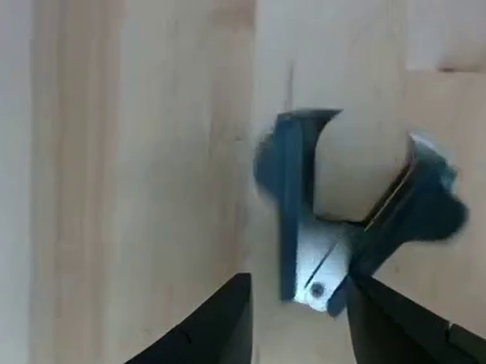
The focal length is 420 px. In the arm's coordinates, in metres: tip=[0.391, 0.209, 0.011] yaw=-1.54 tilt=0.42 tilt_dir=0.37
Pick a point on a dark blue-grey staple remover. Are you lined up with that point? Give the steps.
Dark blue-grey staple remover: pixel (297, 189)
Going straight down, the gripper lands at: (314, 289)
Error right in the image ≈ -0.005 m
Error up in the image ≈ 0.031 m
Image right, in the arm's axes = (cos(yaw), sin(yaw)) = (cos(-1.54), sin(-1.54)) = (0.031, -1.000)
Image up, in the arm's axes = (-sin(yaw), cos(yaw)) = (1.000, 0.031)
Move = error right × image right + error up × image up = -0.005 × (0.031, -1.000) + 0.031 × (1.000, 0.031) = (0.031, 0.006) m
Target = tip + move = (0.391, 0.209) + (0.031, 0.006) = (0.422, 0.215) m
Length of the move = √(0.031² + 0.006²) = 0.032 m
Lined up (within 0.02 m)? 0.032 ≥ 0.02, so no
